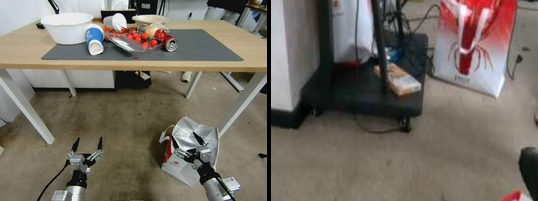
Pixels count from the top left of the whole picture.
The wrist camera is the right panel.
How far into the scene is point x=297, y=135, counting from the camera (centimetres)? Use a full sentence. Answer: Looking through the camera, point x=297, y=135 is about 98.8 centimetres away.
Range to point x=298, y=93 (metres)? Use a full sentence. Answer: The z-distance from the camera to point x=298, y=93 is 1.034 metres.
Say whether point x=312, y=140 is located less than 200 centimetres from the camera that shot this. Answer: yes
